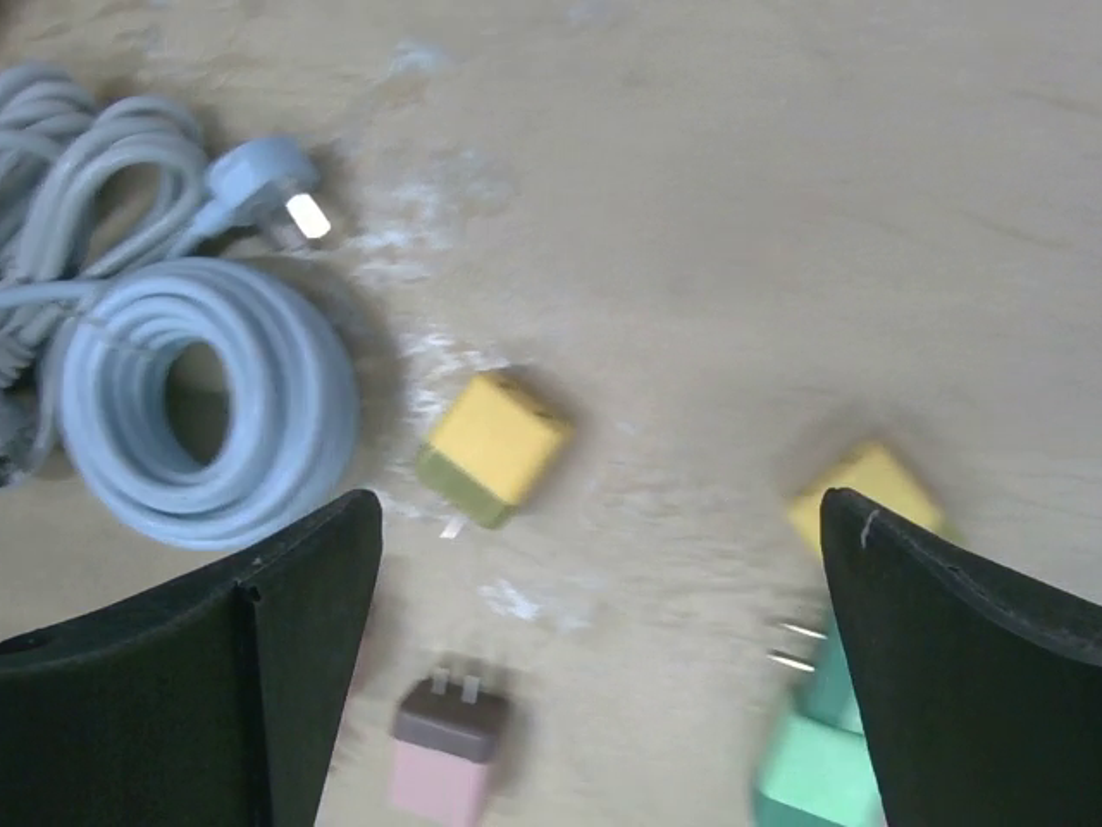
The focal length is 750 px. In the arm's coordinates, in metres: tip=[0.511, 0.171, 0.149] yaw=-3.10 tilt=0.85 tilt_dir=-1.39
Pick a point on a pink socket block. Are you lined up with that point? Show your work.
Pink socket block: at (439, 783)
Spot straight below the gripper: (659, 445)
Gap right in the image ≈ -0.081 m
Gap up in the image ≈ -0.128 m
Image right, in the arm's axes = (cos(yaw), sin(yaw)) = (cos(-3.10), sin(-3.10)) = (-0.999, -0.042)
Image up, in the arm's axes = (-sin(yaw), cos(yaw)) = (0.042, -0.999)
Move = gap right · image right + gap up · image up = -0.081 · (-0.999, -0.042) + (-0.128) · (0.042, -0.999) = (0.076, 0.131) m
New position = tip + move = (0.511, 0.171) + (0.076, 0.131) = (0.587, 0.302) m
Length of the move = √(0.076² + 0.131²) = 0.151 m
Lined up (within 0.02 m)? 0.151 ≥ 0.02, so no
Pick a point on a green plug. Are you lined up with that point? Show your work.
Green plug: at (815, 779)
Spot straight below the gripper: (659, 445)
Gap right in the image ≈ 0.057 m
Gap up in the image ≈ -0.114 m
Image right, in the arm's axes = (cos(yaw), sin(yaw)) = (cos(-3.10), sin(-3.10)) = (-0.999, -0.042)
Image up, in the arm's axes = (-sin(yaw), cos(yaw)) = (0.042, -0.999)
Move = gap right · image right + gap up · image up = 0.057 · (-0.999, -0.042) + (-0.114) · (0.042, -0.999) = (-0.062, 0.111) m
New position = tip + move = (0.511, 0.171) + (-0.062, 0.111) = (0.449, 0.282) m
Length of the move = √((-0.062)² + 0.111²) = 0.127 m
Lined up (within 0.02 m)? 0.127 ≥ 0.02, so no
